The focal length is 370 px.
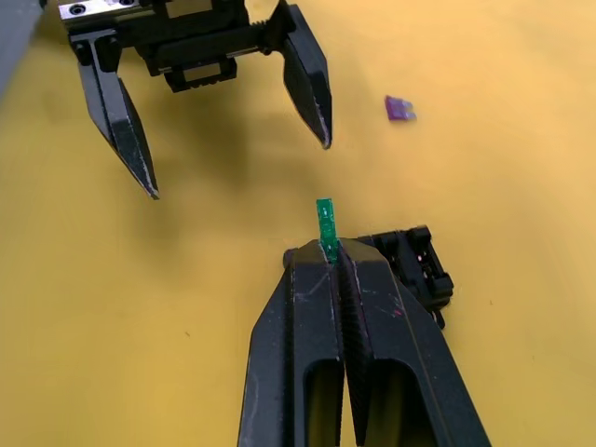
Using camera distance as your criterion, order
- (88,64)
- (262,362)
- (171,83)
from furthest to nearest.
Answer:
(171,83), (88,64), (262,362)

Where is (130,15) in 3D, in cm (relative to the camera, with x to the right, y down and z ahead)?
(-7.1, -8.5, 15.2)

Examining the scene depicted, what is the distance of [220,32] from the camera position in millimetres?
172

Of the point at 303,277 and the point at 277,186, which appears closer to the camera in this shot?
the point at 303,277

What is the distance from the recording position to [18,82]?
0.704ft

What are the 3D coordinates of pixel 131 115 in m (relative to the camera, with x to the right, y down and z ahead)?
(-0.070, -0.043, 0.152)

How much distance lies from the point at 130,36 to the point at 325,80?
86 mm

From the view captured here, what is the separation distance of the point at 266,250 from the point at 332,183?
54mm

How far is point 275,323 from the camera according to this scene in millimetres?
67

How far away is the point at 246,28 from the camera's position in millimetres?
177

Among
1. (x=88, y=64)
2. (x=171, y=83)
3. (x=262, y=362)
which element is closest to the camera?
(x=262, y=362)

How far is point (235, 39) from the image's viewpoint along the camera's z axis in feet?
0.582

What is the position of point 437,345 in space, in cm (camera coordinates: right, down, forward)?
(2.4, 2.2, 6.4)

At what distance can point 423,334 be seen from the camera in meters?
0.065

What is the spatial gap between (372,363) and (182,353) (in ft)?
0.378

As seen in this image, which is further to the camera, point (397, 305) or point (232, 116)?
point (232, 116)

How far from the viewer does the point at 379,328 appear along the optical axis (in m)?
0.064

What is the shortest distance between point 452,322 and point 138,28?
194 mm

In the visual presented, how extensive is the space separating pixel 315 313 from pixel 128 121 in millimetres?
123

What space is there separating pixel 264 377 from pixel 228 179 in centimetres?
14.8

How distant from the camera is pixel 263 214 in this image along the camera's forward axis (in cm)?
19.0

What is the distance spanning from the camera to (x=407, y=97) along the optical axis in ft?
0.811

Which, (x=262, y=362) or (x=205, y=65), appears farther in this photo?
(x=205, y=65)
